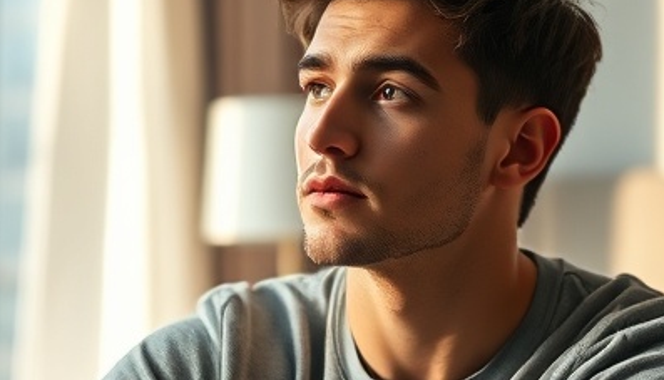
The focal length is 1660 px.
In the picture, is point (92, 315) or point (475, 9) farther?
point (92, 315)

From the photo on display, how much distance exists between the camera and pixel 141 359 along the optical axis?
1.72 meters

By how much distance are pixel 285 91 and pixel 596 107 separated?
33.2 inches

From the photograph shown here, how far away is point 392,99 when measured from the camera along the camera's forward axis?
5.30ft

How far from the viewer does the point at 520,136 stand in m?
1.73

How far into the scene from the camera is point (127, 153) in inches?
165

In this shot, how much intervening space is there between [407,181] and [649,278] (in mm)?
2643

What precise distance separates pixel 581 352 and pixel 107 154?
2716 mm

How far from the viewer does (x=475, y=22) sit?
5.34ft

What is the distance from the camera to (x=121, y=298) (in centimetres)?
414

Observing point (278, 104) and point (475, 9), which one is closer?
point (475, 9)

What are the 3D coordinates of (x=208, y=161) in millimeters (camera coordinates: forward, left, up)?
(4351, 323, 74)

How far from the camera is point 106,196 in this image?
412cm

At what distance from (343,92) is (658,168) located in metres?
2.78

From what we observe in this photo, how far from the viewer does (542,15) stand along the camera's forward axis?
1694mm

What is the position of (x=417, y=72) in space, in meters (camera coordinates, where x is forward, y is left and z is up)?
(1.61, -0.08, 0.11)

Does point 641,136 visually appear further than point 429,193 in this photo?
Yes

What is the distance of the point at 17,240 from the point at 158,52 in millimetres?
629

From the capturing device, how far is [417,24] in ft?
5.34

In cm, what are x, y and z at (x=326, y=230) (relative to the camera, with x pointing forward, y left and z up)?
(158, 0, -4)

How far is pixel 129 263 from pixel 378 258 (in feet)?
8.67
